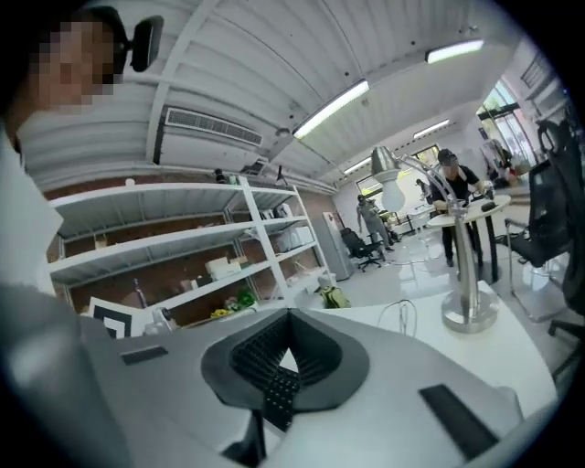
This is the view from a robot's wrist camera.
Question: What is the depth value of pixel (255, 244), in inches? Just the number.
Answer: 83.4

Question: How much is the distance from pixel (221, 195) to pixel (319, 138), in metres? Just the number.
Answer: 2.428

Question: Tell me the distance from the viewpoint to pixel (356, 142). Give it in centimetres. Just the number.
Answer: 291.5

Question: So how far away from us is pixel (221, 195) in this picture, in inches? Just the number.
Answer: 53.8

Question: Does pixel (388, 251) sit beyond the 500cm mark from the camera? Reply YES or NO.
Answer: NO

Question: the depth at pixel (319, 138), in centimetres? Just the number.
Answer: 249.8

